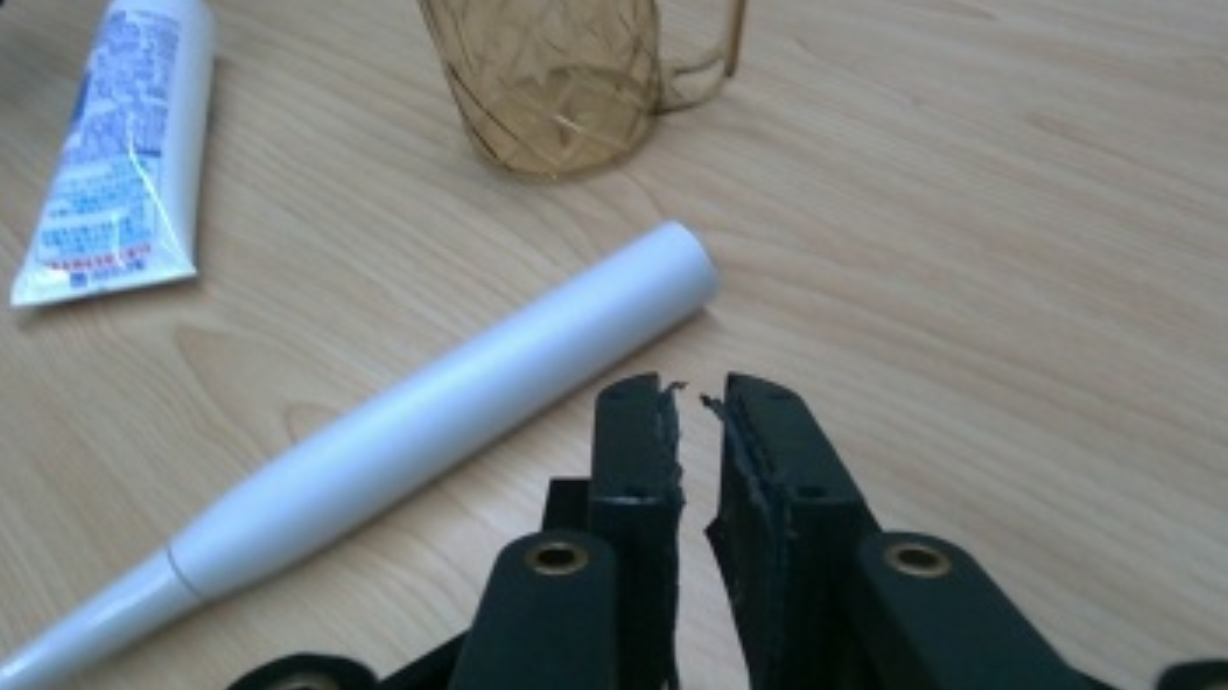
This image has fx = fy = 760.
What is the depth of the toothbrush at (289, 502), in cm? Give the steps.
Physical span ~ 2.4 cm
Edge pixels: (267, 466), (318, 550)
Apparent span = sqrt((318 - 267)**2 + (550 - 466)**2) = 98 px
Distance from the camera = focal length * physical span / apparent span = 760 * 2.4 / 98 = 18.6 cm
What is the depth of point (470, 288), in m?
0.236
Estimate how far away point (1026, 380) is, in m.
0.196
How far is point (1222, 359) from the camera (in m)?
0.193
